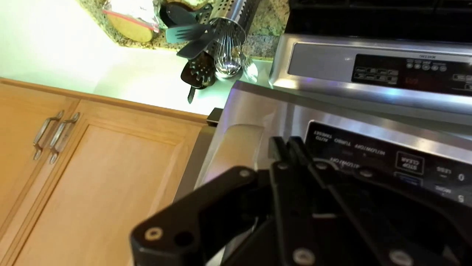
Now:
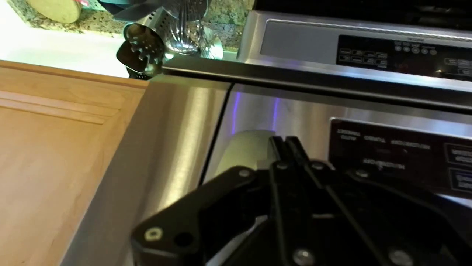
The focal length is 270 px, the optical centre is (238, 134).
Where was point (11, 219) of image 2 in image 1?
[132, 200]
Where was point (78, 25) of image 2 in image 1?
[152, 43]
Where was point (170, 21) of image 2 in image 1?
[218, 46]
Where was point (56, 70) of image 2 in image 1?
[146, 107]
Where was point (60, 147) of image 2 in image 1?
[152, 160]
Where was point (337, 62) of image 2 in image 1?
[352, 79]
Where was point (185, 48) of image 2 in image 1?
[230, 68]
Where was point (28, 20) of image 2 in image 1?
[117, 41]
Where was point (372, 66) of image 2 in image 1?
[383, 82]
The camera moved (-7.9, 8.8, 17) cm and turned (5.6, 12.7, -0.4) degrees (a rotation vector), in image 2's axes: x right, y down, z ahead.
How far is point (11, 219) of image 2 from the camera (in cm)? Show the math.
In image 1: (132, 200)
Lens distortion: small
With the camera's turn undone = (132, 200) rotated by (-5.6, -12.7, 0.4) degrees = (49, 238)
Parallax in x = 49 - 11 = 38 px
Pixels from centre = 49 - 238 = -189 px
Depth = (focal length * move right - pixels from centre * move ahead) / parallax = (270 * (-7.9) - (-189) * 17) / 38 = (-2133 - (-3213)) / 38 = 1080 / 38 = 28.4 cm
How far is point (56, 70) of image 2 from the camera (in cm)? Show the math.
In image 1: (146, 107)
Lens distortion: small
With the camera's turn undone = (146, 107) rotated by (-5.6, -12.7, 0.4) degrees = (73, 131)
Parallax in y = 131 - 70 = 61 px
Pixels from centre = 131 - 134 = -3 px
Depth = (focal length * move down - pixels from centre * move ahead) / parallax = (270 * 8.8 - (-3) * 17) / 61 = (2376 - (-51)) / 61 = 2427 / 61 = 39.8 cm
